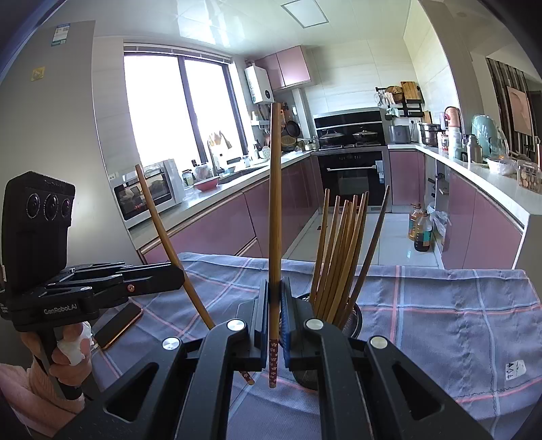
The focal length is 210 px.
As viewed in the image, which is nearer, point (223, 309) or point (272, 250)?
point (272, 250)

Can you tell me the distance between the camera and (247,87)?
82.41 inches

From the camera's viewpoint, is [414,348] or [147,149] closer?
[414,348]

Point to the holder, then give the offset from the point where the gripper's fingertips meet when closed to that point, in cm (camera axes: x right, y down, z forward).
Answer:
[352, 321], offset (8.1, 5.3, 6.0)

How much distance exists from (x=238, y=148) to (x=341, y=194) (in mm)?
1342

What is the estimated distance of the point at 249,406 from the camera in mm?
190

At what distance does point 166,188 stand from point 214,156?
35.10 inches

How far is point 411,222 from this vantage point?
1.525 metres

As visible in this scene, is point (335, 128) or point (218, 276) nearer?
point (218, 276)

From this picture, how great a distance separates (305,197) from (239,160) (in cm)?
82.0

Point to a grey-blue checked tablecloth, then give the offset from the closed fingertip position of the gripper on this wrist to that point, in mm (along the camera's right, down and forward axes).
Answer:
(440,304), offset (262, 74, 103)

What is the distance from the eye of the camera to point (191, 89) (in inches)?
61.90

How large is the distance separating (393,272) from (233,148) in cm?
226.5

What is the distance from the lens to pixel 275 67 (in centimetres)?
210.3

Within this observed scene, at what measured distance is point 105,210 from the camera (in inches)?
18.76

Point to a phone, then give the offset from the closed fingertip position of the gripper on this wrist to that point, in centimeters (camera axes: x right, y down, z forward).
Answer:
(118, 321), offset (-36.4, 17.0, 23.2)

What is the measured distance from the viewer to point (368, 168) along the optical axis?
2.028 m

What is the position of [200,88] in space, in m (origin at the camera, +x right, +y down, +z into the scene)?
(-0.741, -1.516, 1.677)

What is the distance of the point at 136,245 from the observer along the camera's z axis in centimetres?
66.6

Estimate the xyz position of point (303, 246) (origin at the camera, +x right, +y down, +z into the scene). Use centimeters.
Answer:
(30.1, 11.3, 197.3)
